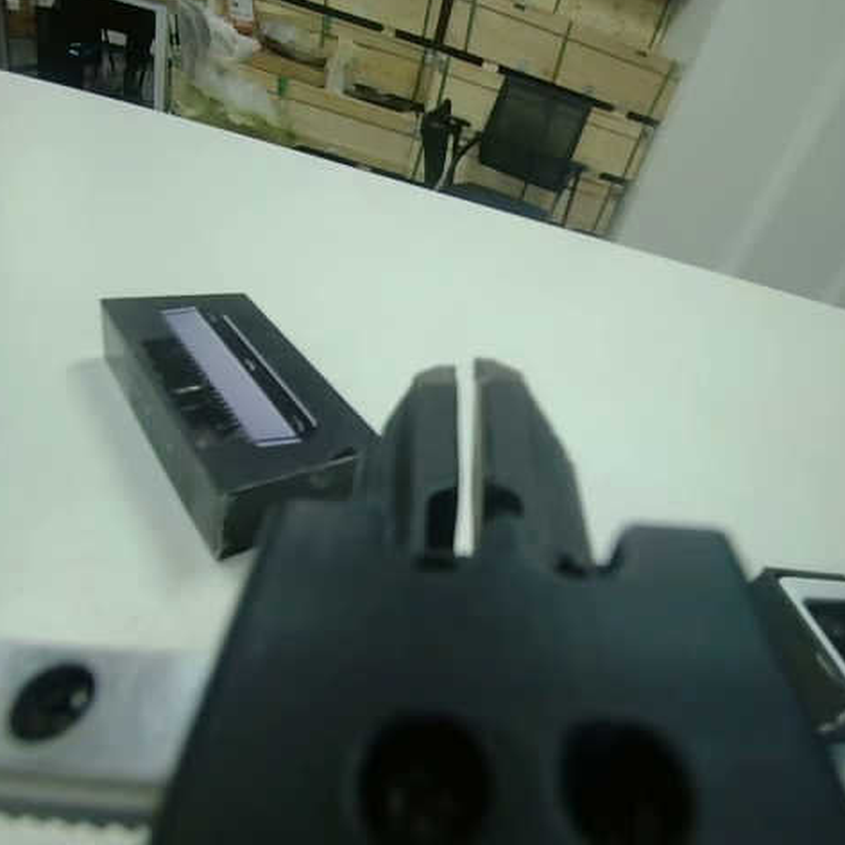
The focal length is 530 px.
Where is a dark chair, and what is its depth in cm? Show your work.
Position in the image: (532, 136)
Edges: (424, 120), (576, 161)
Span in the image = √((576 - 424)² + (161 - 120)²) = 157 px
Real span ≈ 67.9 cm
Depth = focal length · real span / span in the image = 530 · 67.9 / 157 = 229.2 cm
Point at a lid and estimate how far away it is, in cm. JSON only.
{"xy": [230, 389], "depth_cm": 16.8}
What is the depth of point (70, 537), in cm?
14.0
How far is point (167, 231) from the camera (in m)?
0.312
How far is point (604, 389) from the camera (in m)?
0.308
